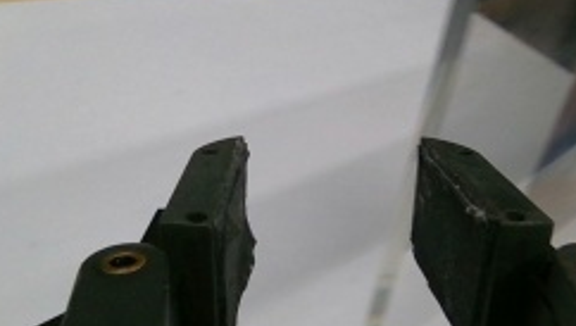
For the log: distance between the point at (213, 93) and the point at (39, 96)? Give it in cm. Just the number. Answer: 11.3
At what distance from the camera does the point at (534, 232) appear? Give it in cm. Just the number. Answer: 7.5
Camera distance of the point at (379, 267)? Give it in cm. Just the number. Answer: 29.0
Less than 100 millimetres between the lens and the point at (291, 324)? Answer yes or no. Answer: No
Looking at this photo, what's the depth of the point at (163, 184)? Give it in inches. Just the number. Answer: 11.8
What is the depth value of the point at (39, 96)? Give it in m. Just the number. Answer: 0.331
